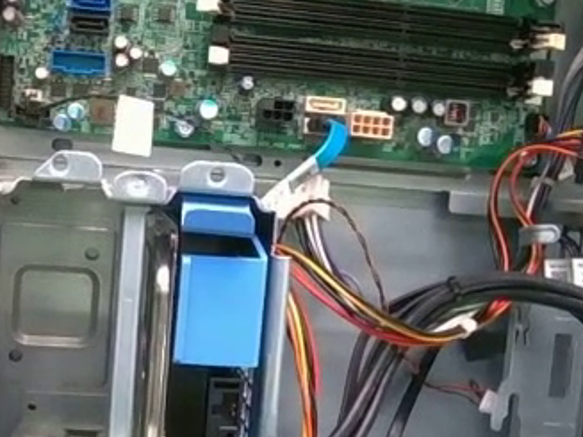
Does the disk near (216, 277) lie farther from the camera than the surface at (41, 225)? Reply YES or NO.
NO.
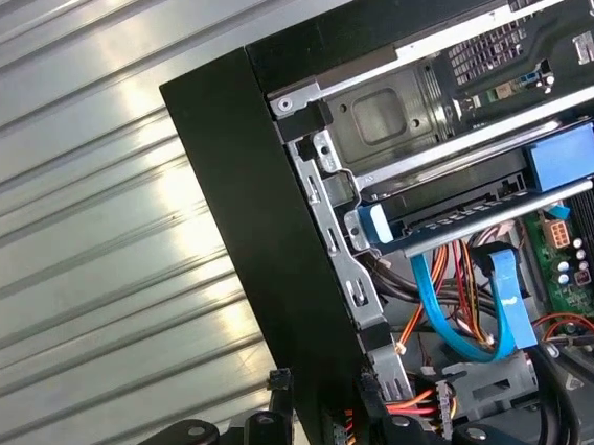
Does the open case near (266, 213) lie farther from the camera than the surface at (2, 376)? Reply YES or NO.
NO.
